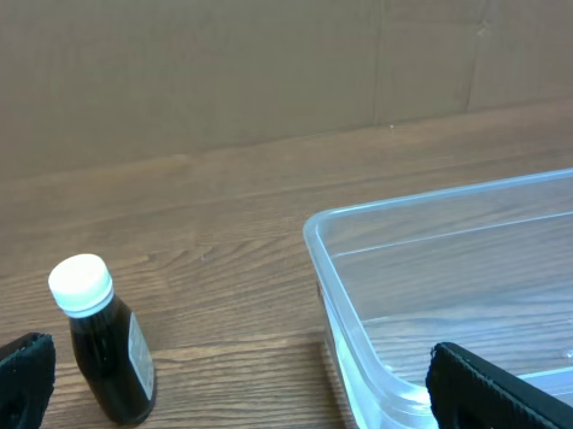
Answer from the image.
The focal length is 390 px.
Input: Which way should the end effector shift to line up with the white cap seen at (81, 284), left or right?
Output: left
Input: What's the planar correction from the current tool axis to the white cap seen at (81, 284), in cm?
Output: left: 8.1 centimetres / down: 4.6 centimetres
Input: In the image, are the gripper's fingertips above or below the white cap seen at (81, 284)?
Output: below
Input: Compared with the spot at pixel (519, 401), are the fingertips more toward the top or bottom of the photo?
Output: top
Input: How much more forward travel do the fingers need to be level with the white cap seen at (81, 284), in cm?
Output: 9.3 centimetres
